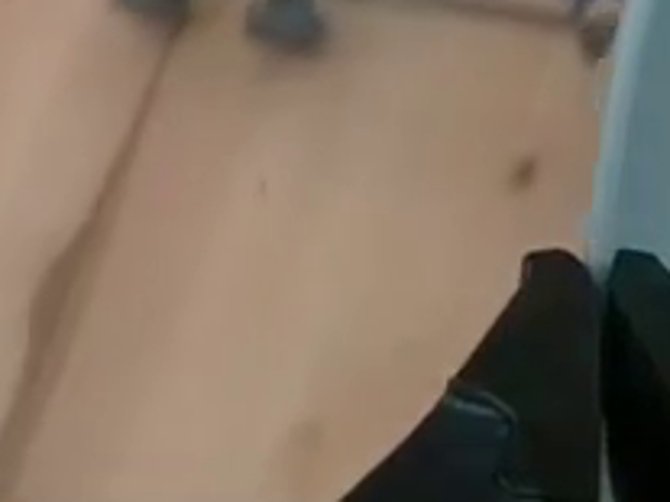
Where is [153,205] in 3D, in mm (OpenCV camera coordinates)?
(-59, -16, 366)

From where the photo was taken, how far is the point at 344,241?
0.34m

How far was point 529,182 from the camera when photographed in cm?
32.6

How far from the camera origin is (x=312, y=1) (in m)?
0.37

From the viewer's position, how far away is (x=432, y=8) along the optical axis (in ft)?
1.16

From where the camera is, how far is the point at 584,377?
77 millimetres

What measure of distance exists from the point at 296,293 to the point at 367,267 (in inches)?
0.95

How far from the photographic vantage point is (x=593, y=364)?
0.261 ft

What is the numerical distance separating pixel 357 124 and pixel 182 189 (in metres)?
0.06

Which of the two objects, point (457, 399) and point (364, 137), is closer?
point (457, 399)

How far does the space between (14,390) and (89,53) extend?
120mm

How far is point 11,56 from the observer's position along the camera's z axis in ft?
1.32

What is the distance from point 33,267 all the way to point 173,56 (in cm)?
8.5

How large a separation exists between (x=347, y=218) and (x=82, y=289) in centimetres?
9.2

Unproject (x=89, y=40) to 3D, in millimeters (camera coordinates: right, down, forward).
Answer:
(-88, -77, 394)

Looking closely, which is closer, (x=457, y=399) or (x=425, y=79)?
(x=457, y=399)

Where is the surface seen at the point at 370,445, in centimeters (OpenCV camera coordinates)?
(1.2, 5.6, 31.9)

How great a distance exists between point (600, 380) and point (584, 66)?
26.8cm

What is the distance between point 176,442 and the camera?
0.34 metres

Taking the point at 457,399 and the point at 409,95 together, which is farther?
the point at 409,95

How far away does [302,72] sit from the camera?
363 mm
